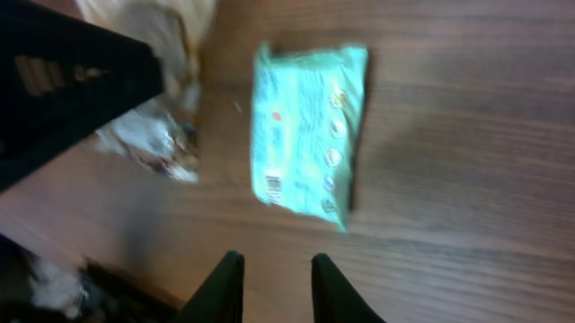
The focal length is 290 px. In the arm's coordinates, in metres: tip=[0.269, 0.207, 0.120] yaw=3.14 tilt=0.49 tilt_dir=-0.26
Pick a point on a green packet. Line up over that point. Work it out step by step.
Green packet: pixel (308, 84)
Going straight down, the gripper lands at: (370, 161)
Error right in the image ≈ -0.036 m
Error up in the image ≈ 0.052 m
Image right, in the arm's axes = (cos(yaw), sin(yaw)) = (cos(3.14), sin(3.14)) = (-1.000, 0.002)
Image up, in the arm's axes = (-sin(yaw), cos(yaw)) = (-0.002, -1.000)
Move = error right × image right + error up × image up = -0.036 × (-1.000, 0.002) + 0.052 × (-0.002, -1.000) = (0.036, -0.052) m
New position = tip + move = (0.269, 0.207) + (0.036, -0.052) = (0.305, 0.155) m
Distance to move = √(0.036² + (-0.052)²) = 0.063 m
Lined up to begin with (within 0.02 m)? 0.063 ≥ 0.02, so no
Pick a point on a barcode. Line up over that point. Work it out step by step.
Barcode: pixel (272, 179)
Going straight down, the gripper lands at: (370, 161)
Error right in the image ≈ -0.067 m
Error up in the image ≈ -0.018 m
Image right, in the arm's axes = (cos(yaw), sin(yaw)) = (cos(3.14), sin(3.14)) = (-1.000, 0.002)
Image up, in the arm's axes = (-sin(yaw), cos(yaw)) = (-0.002, -1.000)
Move = error right × image right + error up × image up = -0.067 × (-1.000, 0.002) + (-0.018) × (-0.002, -1.000) = (0.067, 0.018) m
New position = tip + move = (0.269, 0.207) + (0.067, 0.018) = (0.336, 0.225) m
Distance to move = √(0.067² + 0.018²) = 0.069 m
Lined up to begin with (within 0.02 m)? 0.069 ≥ 0.02, so no
